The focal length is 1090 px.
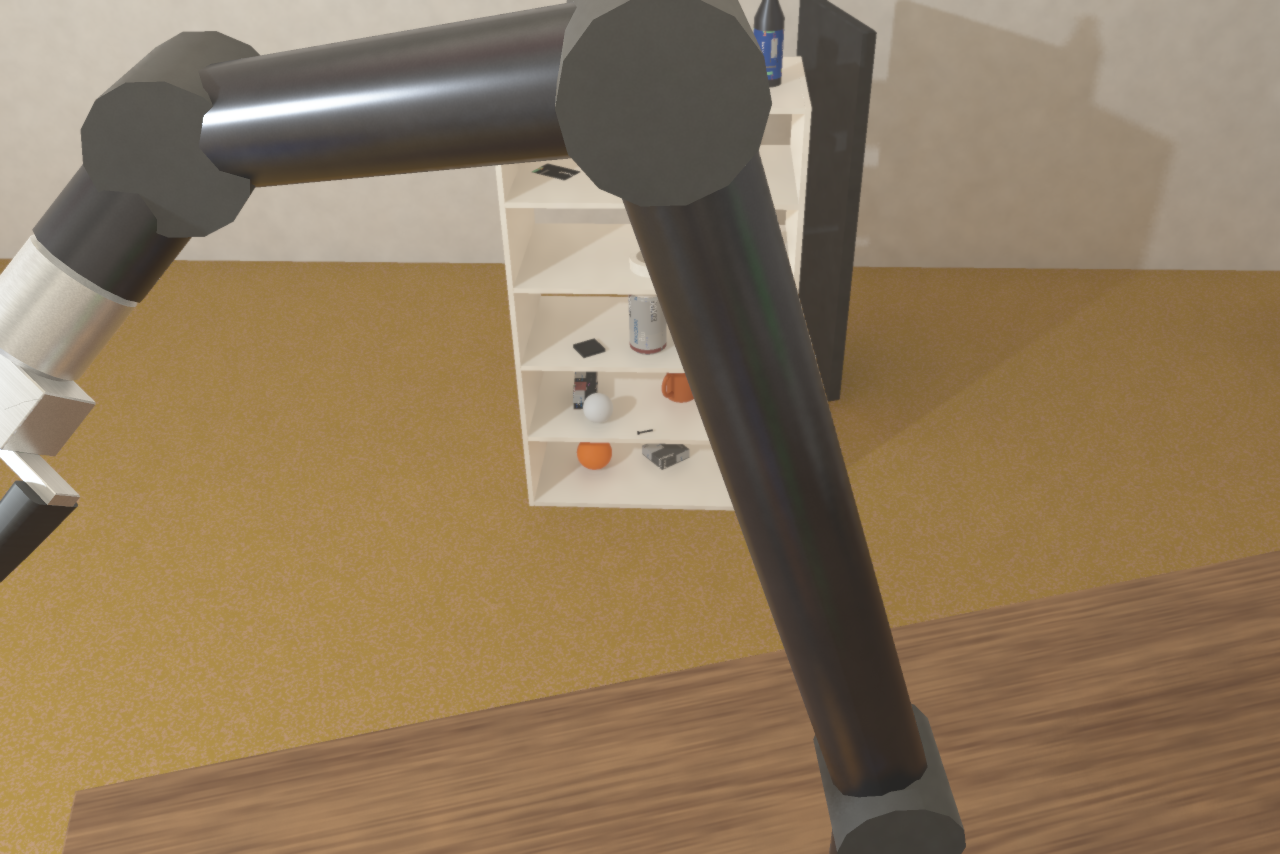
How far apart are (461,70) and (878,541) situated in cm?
212.5

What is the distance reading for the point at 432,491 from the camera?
254.3 cm

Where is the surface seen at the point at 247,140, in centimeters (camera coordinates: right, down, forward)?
(-14.6, -10.6, 40.4)

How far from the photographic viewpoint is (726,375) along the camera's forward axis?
0.39m

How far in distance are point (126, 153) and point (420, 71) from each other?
0.445ft

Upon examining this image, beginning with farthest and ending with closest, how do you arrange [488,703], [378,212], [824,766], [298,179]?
[378,212]
[488,703]
[824,766]
[298,179]

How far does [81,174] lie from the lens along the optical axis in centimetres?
43.1

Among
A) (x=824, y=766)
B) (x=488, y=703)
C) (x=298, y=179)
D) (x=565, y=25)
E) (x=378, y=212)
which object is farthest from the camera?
(x=378, y=212)

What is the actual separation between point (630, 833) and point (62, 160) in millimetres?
3418

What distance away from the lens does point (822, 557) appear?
1.433 feet

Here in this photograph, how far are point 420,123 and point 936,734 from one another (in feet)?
1.98

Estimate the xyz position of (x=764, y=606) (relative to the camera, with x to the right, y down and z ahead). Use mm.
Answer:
(253, 364, 2209)

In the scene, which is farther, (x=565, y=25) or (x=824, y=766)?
(x=824, y=766)

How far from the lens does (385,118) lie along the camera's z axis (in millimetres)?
372

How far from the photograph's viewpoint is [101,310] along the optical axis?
0.44 metres

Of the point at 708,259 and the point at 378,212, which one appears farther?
the point at 378,212

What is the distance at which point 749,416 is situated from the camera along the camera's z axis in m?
0.40

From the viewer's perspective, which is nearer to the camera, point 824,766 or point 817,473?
point 817,473

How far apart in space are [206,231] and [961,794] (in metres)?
0.60

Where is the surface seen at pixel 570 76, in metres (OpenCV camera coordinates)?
(-0.020, -0.101, 0.313)

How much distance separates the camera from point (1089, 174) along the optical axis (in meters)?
3.23

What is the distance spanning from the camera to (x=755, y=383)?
1.271 ft

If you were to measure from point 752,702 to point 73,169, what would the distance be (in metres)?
3.37
